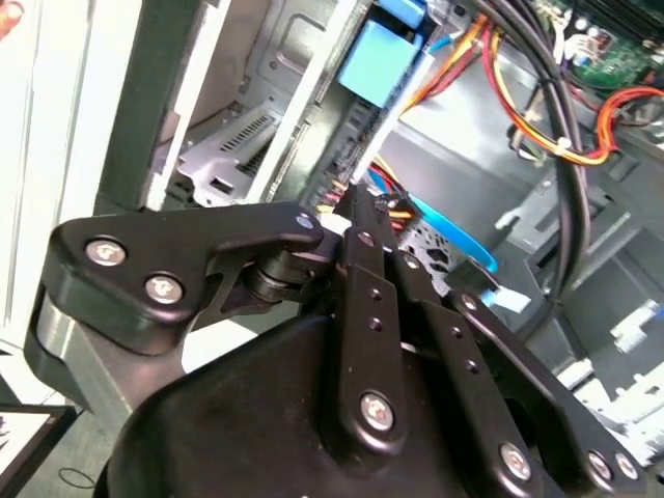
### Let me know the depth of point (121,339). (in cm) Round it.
7 cm

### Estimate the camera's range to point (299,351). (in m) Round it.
0.08 m

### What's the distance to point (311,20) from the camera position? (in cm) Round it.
29 cm

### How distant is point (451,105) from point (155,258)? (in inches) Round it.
11 in

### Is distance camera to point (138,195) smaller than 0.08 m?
No

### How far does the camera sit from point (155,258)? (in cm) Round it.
8 cm

